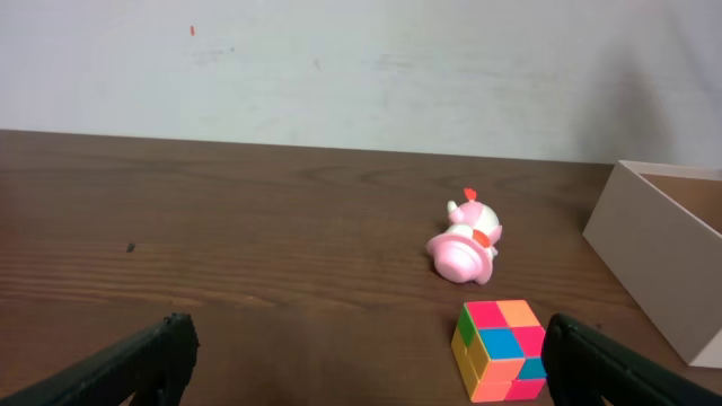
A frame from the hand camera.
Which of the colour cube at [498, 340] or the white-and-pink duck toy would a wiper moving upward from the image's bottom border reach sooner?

the colour cube

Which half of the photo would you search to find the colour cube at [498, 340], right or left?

right

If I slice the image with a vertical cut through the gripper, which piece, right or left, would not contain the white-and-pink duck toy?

left

